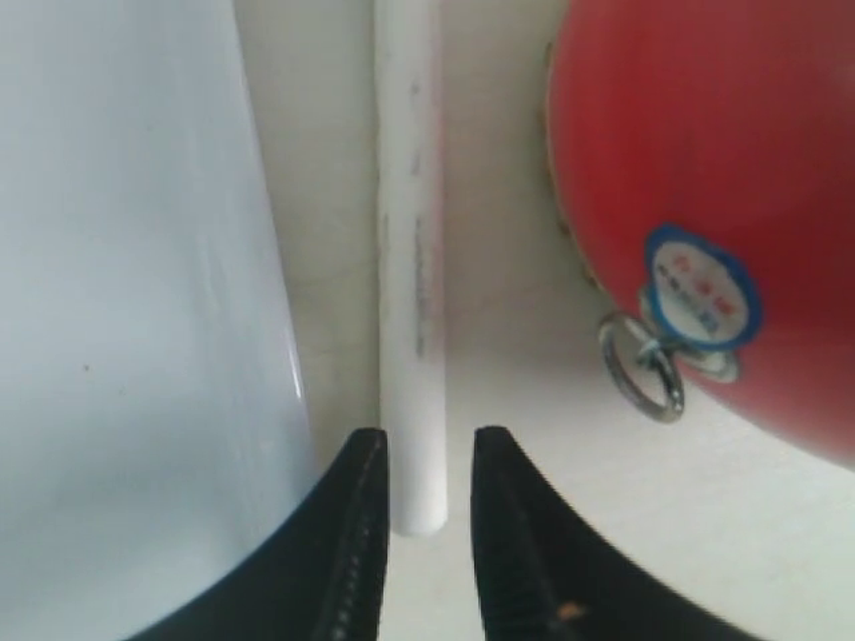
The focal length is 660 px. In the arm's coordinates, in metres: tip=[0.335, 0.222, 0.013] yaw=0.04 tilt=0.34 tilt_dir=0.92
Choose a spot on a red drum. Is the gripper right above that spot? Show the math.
Red drum: at (702, 114)
Where the gripper would land: (406, 436)
Error right in the image: about 0.023 m
Error up in the image: about 0.060 m
Image right, in the arm's axes = (cos(yaw), sin(yaw)) = (cos(0.04), sin(0.04)) = (0.999, 0.040)
Image up, in the arm's axes = (-sin(yaw), cos(yaw)) = (-0.040, 0.999)
Move = error right * image right + error up * image up = 0.023 * (0.999, 0.040) + 0.060 * (-0.040, 0.999) = (0.021, 0.061) m
Target = tip + move = (0.335, 0.222) + (0.021, 0.061) = (0.356, 0.283) m
Distance to move = sqrt(0.021^2 + 0.061^2) = 0.065 m
Lined up (within 0.02 m)? 0.065 >= 0.02, so no
